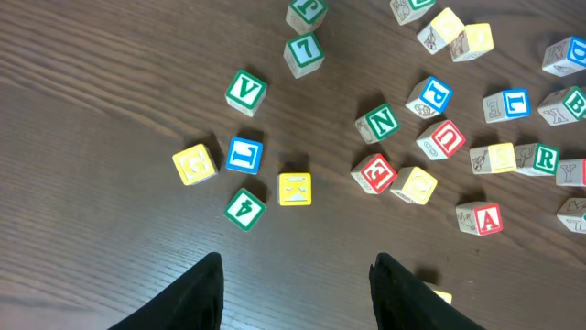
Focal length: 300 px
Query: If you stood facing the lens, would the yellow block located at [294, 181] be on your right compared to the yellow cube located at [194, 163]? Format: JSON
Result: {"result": "no"}
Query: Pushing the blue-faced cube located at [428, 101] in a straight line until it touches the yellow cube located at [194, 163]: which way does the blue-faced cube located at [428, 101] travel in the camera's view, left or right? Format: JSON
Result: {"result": "left"}
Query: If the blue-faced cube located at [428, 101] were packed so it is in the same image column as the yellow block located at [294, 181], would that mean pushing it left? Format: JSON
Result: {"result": "yes"}
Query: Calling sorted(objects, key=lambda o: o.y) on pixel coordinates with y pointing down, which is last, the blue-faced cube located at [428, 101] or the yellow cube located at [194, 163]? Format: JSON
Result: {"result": "the yellow cube"}
